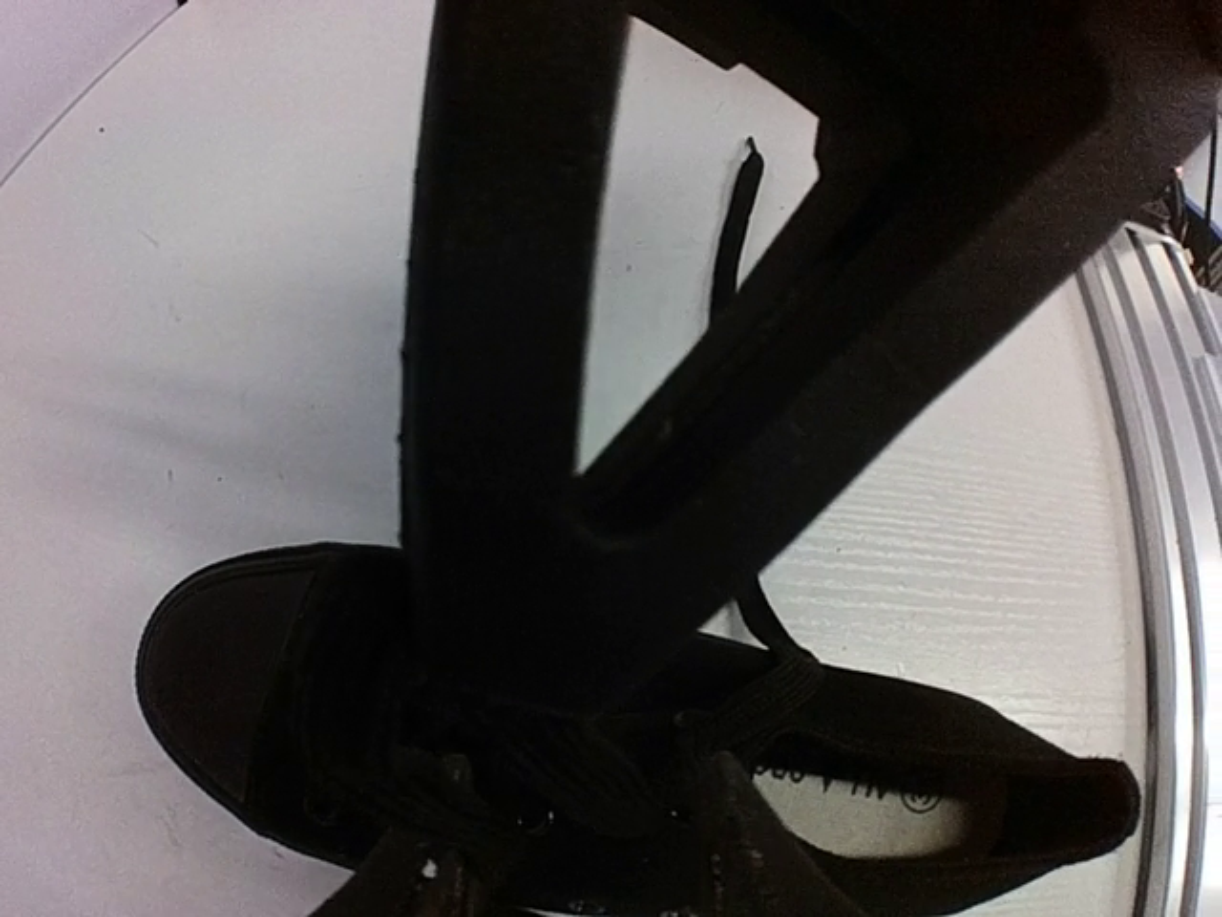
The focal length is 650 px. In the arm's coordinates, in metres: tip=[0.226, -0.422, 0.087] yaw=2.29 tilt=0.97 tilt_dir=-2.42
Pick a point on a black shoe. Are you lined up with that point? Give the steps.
Black shoe: at (249, 669)
Going straight down, the gripper lands at: (597, 779)
Gap right in the picture ≈ -0.084 m
Gap up in the picture ≈ 0.020 m
Picture right, in the arm's axes = (cos(yaw), sin(yaw)) = (cos(2.29), sin(2.29)) = (-0.659, 0.752)
Picture up, in the arm's axes = (-sin(yaw), cos(yaw)) = (-0.752, -0.659)
Move = gap right · picture right + gap up · picture up = -0.084 · (-0.659, 0.752) + 0.020 · (-0.752, -0.659) = (0.040, -0.076) m
Target = tip + move = (0.226, -0.422) + (0.040, -0.076) = (0.266, -0.498) m
Length of the move = √(0.040² + (-0.076)²) = 0.086 m
Lined up (within 0.02 m)? 0.086 ≥ 0.02, so no
